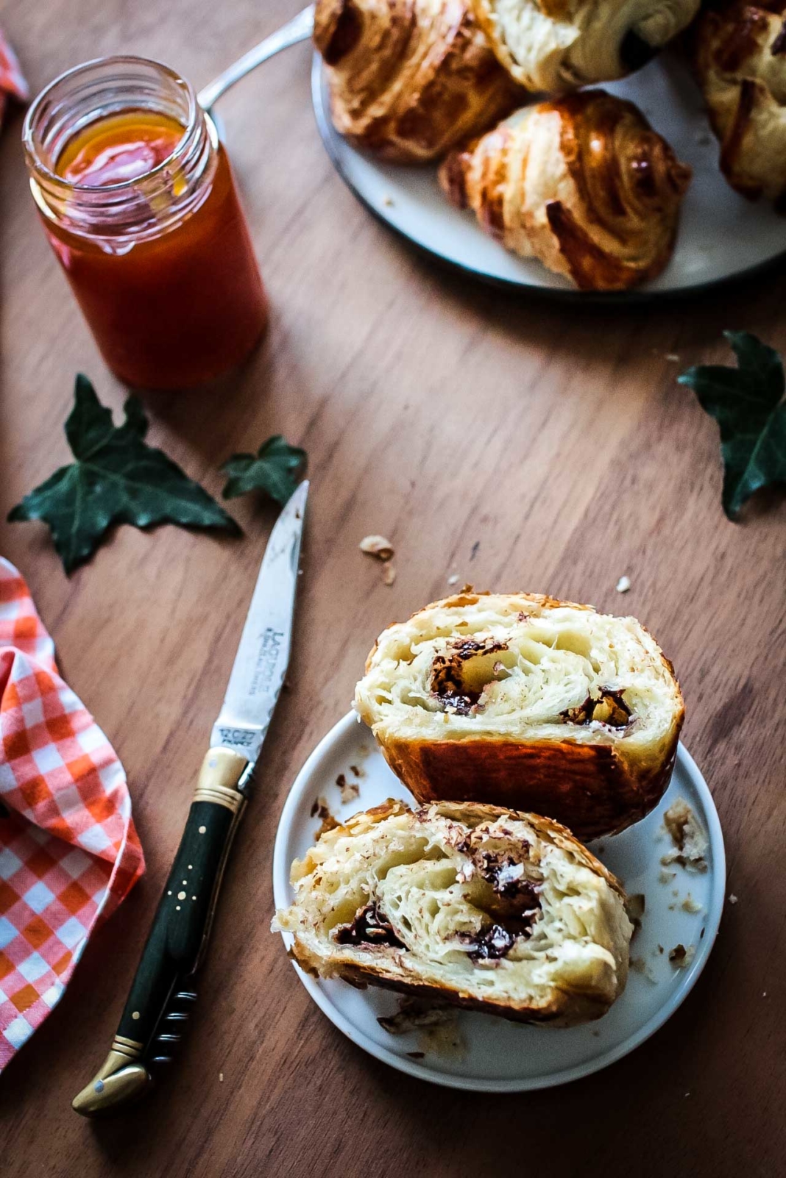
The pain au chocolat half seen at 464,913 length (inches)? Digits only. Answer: 3.6
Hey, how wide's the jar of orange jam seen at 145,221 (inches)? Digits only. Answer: 2.4
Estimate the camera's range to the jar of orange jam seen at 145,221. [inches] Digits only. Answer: 21.0
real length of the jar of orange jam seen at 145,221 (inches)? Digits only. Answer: 4.3
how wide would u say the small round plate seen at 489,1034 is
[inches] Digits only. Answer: 4.9
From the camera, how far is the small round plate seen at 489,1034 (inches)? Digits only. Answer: 18.9
